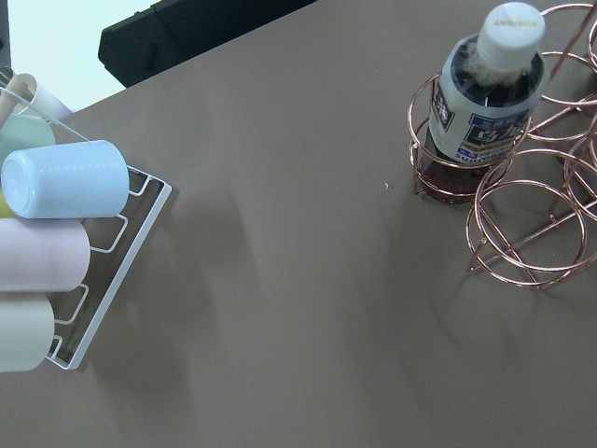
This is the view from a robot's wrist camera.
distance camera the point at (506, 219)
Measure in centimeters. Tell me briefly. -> The point at (506, 219) has a depth from the camera of 40.2 cm.
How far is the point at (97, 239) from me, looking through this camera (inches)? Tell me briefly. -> The camera is separated from the point at (97, 239) by 20.0 in.
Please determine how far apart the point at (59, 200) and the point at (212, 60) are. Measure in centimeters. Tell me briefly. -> The point at (212, 60) lies at a distance from the point at (59, 200) of about 27.4 cm.
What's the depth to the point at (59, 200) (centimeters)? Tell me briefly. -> The point at (59, 200) is at a depth of 36.9 cm.
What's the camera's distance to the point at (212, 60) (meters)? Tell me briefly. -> The camera sees the point at (212, 60) at a depth of 0.546 m.
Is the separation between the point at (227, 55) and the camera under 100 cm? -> yes
